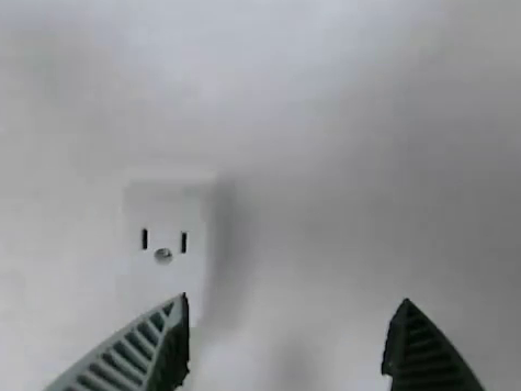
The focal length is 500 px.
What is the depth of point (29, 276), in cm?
17.2
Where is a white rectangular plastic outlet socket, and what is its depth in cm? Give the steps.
Location: (167, 210)
Endpoints: (124, 246), (212, 250)
Apparent span = √((212 − 124)² + (250 − 246)²) = 88 px
Real span ≈ 2.9 cm
Distance from the camera = focal length × real span / apparent span = 500 × 2.9 / 88 = 16.5 cm
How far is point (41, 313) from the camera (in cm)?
17.6
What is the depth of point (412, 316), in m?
0.12
